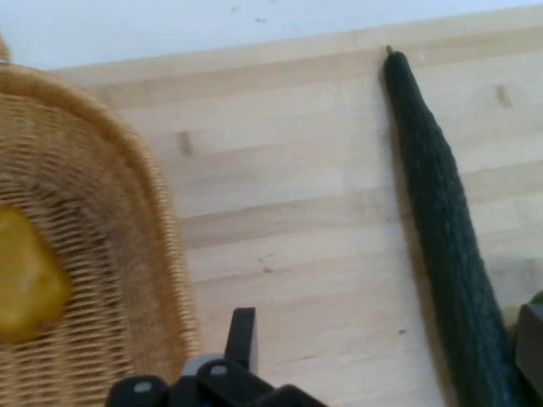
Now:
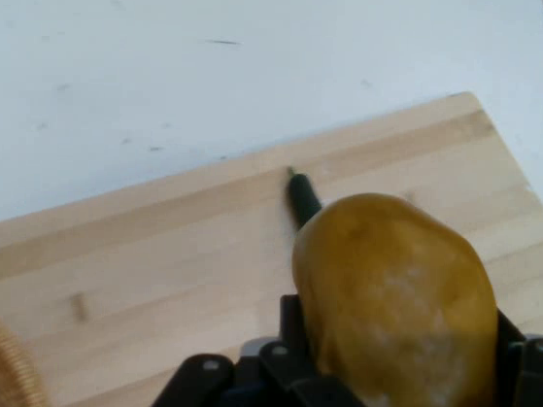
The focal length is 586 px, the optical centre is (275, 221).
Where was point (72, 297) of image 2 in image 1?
[179, 134]
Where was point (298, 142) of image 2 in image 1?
[399, 27]
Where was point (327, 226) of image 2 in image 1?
moved
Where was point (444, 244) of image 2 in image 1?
moved
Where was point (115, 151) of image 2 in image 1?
[224, 17]
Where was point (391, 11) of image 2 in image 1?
out of view
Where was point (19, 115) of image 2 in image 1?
out of view
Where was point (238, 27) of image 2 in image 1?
out of view
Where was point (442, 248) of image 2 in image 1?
moved
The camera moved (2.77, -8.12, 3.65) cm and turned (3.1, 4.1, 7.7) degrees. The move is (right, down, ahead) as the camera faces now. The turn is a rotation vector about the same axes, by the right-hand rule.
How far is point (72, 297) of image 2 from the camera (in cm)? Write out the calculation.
Match in image 1: (179, 134)
Lens distortion: small
Without the rotation = (179, 134) rotated by (-3.1, -4.1, -7.7) degrees = (127, 182)
Parallax in y = 182 - 297 = -115 px
Pixels from centre = 182 - 221 = -39 px
Depth = (focal length · move down - pixels from centre · move ahead) / parallax = (586 · (-8.12) - (-39) · 3.65) / (-115) = (-4758.32 - (-142.35)) / (-115) = -4615.97 / (-115) = 40.1 cm
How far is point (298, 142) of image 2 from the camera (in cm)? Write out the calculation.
Match in image 1: (399, 27)
Lens distortion: small
Without the rotation = (399, 27) rotated by (-3.1, -4.1, -7.7) degrees = (330, 52)
Parallax in y = 52 - 142 = -90 px
Pixels from centre = 52 - 221 = -169 px
Depth = (focal length · move down - pixels from centre · move ahead) / parallax = (586 · (-8.12) - (-169) · 3.65) / (-90) = (-4758.32 - (-616.85)) / (-90) = -4141.47 / (-90) = 46.0 cm
